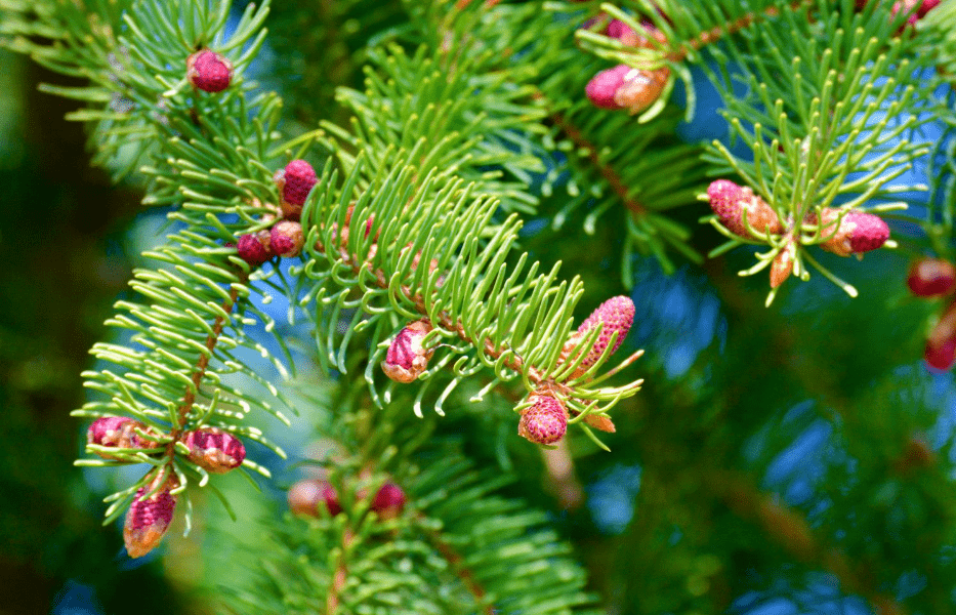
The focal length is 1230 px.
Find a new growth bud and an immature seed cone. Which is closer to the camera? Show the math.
New growth bud: pixel (626, 88), depth ≈ 26.7 cm
Immature seed cone: pixel (149, 519), depth ≈ 23.0 cm
Comparison: 23.0 < 26.7
Closer to the camera: immature seed cone
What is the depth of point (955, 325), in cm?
30.0
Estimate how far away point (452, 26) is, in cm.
29.7
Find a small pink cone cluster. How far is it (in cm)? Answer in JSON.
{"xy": [286, 227], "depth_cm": 23.9}
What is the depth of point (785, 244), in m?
0.237
